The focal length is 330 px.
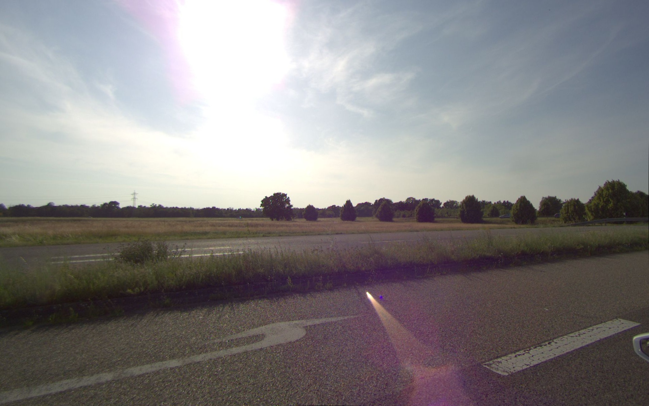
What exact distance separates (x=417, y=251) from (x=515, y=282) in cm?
232

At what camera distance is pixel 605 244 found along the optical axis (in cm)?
1262

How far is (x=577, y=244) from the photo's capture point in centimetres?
1177

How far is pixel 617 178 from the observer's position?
42.9 meters

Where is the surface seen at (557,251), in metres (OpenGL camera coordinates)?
(7.47, -1.44, -10.78)

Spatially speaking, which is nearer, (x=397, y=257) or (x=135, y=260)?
(x=135, y=260)

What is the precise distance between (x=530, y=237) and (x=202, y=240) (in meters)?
11.8

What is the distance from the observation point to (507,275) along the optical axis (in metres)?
7.42

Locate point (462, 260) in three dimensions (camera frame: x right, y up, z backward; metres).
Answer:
(3.47, -1.34, -8.55)

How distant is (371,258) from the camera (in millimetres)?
7494

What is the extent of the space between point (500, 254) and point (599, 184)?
149ft

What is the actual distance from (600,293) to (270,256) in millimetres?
6122

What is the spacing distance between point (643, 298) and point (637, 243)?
1081 cm

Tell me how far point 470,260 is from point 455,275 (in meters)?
1.57

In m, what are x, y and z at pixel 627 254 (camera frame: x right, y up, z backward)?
(9.85, -1.55, -10.90)

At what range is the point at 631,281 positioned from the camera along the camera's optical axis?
22.7ft

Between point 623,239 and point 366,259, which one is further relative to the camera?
point 623,239

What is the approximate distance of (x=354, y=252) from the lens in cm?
782

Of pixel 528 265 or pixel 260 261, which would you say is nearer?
pixel 260 261

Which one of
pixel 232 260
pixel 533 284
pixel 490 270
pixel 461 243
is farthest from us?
pixel 461 243

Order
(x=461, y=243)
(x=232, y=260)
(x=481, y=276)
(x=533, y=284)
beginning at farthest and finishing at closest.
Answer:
(x=461, y=243) → (x=481, y=276) → (x=533, y=284) → (x=232, y=260)

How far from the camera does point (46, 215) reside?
196ft

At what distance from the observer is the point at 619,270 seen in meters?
8.04
